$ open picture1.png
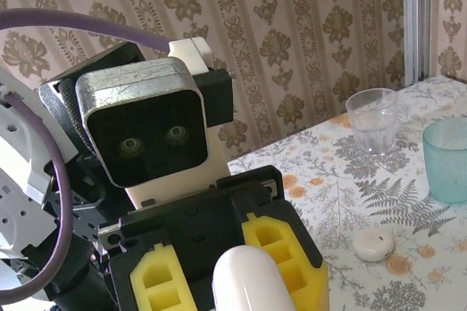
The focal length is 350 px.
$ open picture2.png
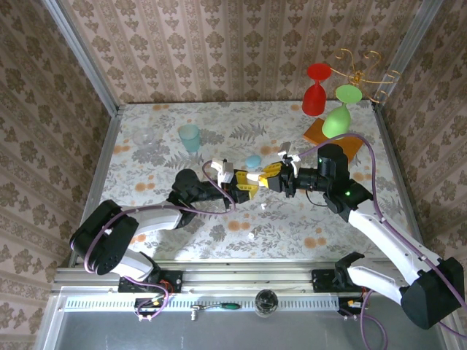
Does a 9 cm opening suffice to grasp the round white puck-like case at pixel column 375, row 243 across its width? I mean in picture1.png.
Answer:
yep
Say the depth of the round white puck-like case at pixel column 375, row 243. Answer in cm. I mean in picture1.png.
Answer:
43 cm
